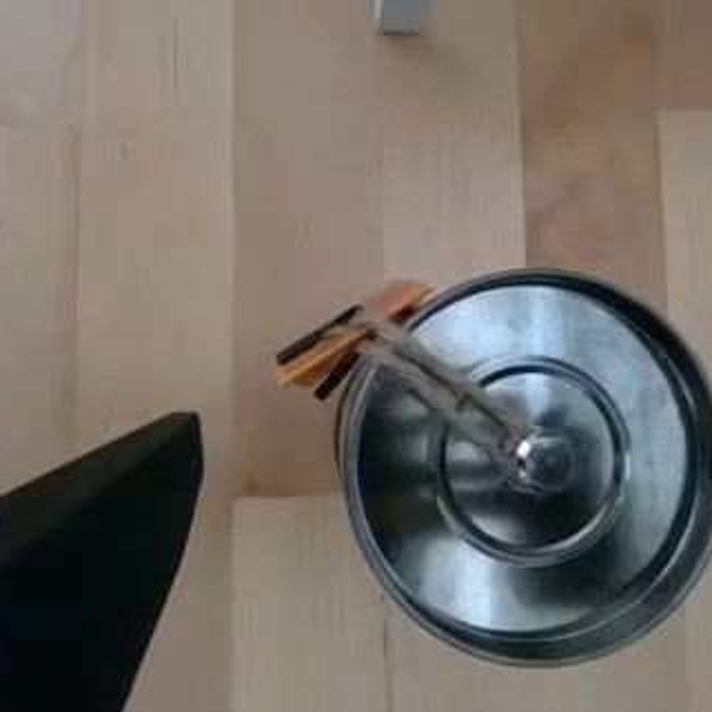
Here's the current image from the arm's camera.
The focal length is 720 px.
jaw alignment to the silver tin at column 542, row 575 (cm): 1.5 right, 3.1 down
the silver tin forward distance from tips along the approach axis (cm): 0.9
